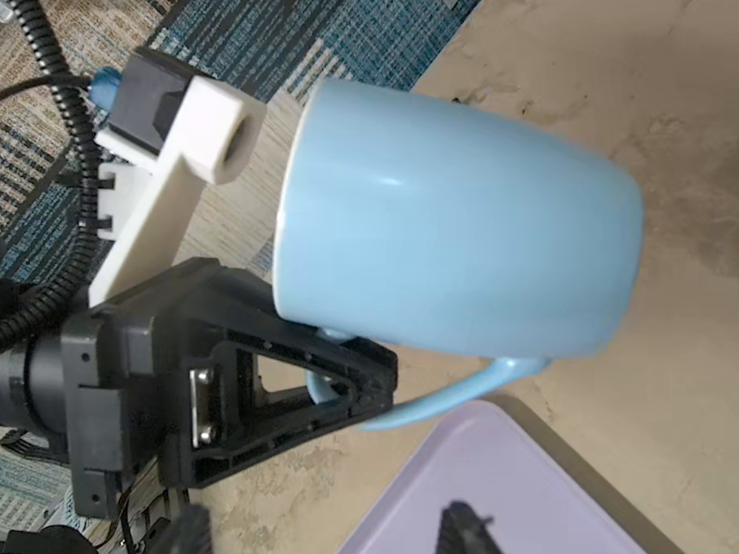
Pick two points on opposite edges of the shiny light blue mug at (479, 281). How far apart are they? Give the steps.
Real size: about 10.4 cm
Edges: (276, 233), (622, 315)
Size in pixels = sqrt((622 - 276)^2 + (315 - 233)^2) = 356 px
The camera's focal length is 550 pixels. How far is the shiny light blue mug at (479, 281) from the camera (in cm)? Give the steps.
Distance from the camera = focal length * real size / size in pixels = 550 * 10.4 / 356 = 16.1 cm
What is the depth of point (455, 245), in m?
0.154
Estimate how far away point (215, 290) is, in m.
0.200
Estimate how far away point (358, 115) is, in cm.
16.2
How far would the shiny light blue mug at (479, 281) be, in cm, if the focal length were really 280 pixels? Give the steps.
Distance from the camera = focal length * real size / size in pixels = 280 * 10.4 / 356 = 8.2 cm
